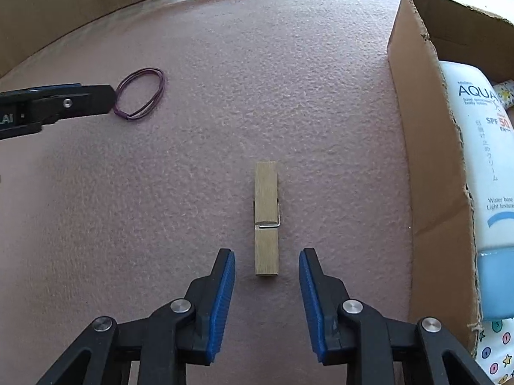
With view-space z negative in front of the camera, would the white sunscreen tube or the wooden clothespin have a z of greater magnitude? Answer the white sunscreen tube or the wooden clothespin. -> The wooden clothespin
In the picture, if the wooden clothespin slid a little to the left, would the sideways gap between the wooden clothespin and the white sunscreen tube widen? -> Yes
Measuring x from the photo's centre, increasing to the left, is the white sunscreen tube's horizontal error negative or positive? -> Negative
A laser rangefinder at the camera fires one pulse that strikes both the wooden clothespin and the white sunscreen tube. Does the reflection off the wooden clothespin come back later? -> Yes
